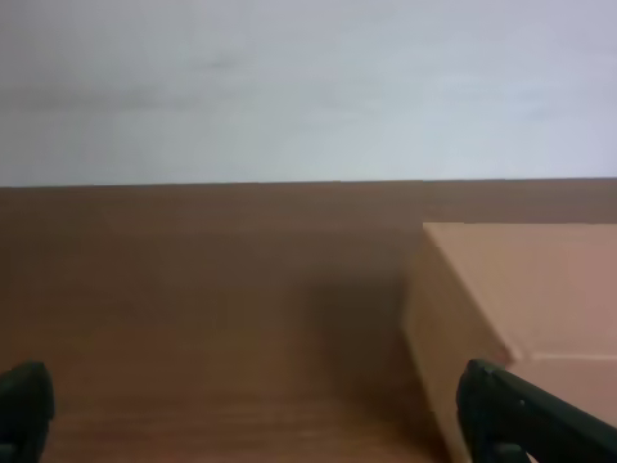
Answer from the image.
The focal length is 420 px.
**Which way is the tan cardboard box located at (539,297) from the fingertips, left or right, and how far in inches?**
That's 5.9 in right.

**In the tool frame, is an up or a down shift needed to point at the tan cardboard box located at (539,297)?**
Move the gripper down.

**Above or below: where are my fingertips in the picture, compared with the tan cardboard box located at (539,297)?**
The fingertips appear below the tan cardboard box located at (539,297) in the picture.

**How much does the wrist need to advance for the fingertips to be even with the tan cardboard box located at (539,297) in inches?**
4.5 in along the approach axis.

